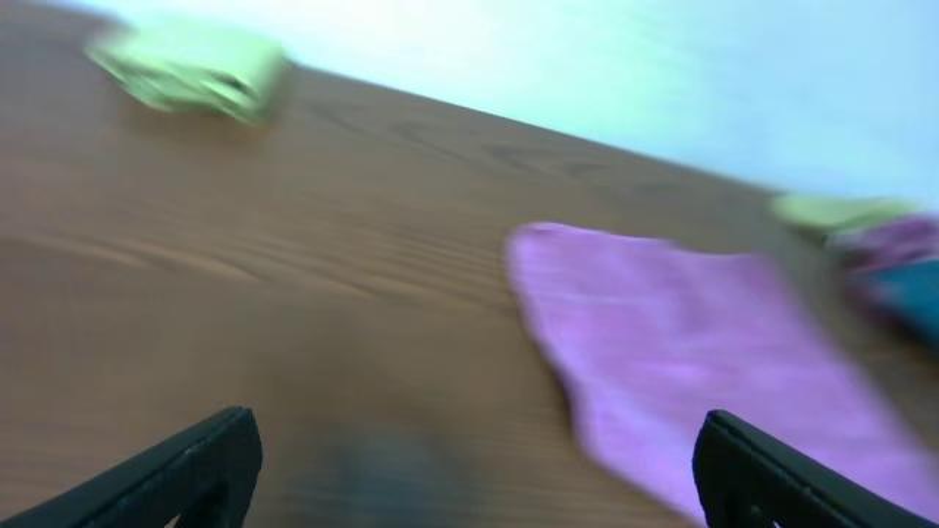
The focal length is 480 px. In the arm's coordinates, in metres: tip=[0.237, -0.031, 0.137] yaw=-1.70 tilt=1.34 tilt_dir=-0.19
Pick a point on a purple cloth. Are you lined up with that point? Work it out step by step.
Purple cloth: at (677, 335)
Spot straight below the gripper: below the image
Gap right in the image ≈ 0.213 m
Gap up in the image ≈ 0.210 m
Image right, in the arm's axes = (cos(yaw), sin(yaw)) = (cos(-1.70), sin(-1.70)) = (-0.129, -0.992)
Image up, in the arm's axes = (-sin(yaw), cos(yaw)) = (0.992, -0.129)
Move = gap right × image right + gap up × image up = 0.213 × (-0.129, -0.992) + 0.210 × (0.992, -0.129) = (0.181, -0.238) m
Target = tip + move = (0.237, -0.031) + (0.181, -0.238) = (0.418, -0.269) m
Distance to move = √(0.181² + (-0.238)²) = 0.299 m
Lined up (within 0.02 m)? 0.299 ≥ 0.02, so no
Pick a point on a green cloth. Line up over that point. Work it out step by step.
Green cloth: at (187, 63)
Spot straight below the gripper: below the image
Gap right in the image ≈ -0.219 m
Gap up in the image ≈ 0.351 m
Image right, in the arm's axes = (cos(yaw), sin(yaw)) = (cos(-1.70), sin(-1.70)) = (-0.129, -0.992)
Image up, in the arm's axes = (-sin(yaw), cos(yaw)) = (0.992, -0.129)
Move = gap right × image right + gap up × image up = -0.219 × (-0.129, -0.992) + 0.351 × (0.992, -0.129) = (0.376, 0.172) m
Target = tip + move = (0.237, -0.031) + (0.376, 0.172) = (0.613, 0.141) m
Distance to move = √(0.376² + 0.172²) = 0.413 m
Lined up already (within 0.02 m)? 0.413 ≥ 0.02, so no
